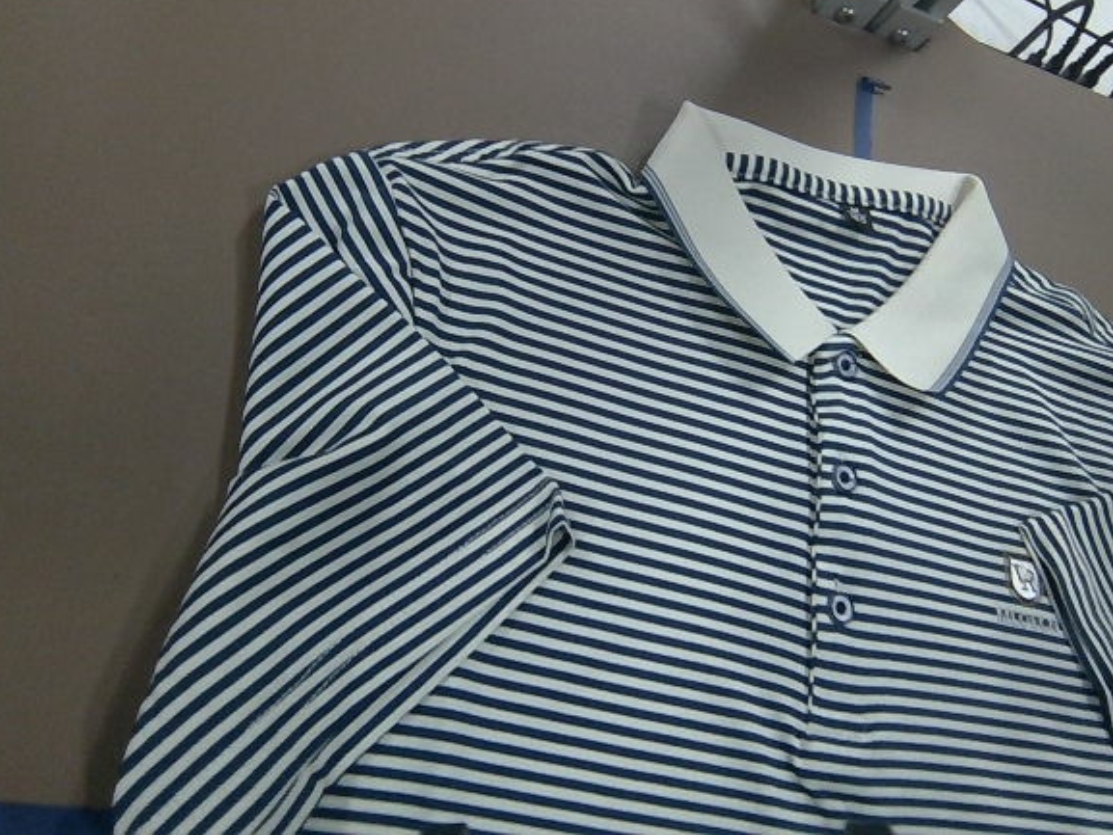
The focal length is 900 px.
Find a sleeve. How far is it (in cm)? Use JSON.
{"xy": [388, 525], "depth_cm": 27.5}
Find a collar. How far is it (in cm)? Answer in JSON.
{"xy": [921, 334], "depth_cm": 37.4}
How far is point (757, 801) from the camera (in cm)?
29.1
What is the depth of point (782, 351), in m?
0.343
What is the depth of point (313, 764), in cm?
24.7
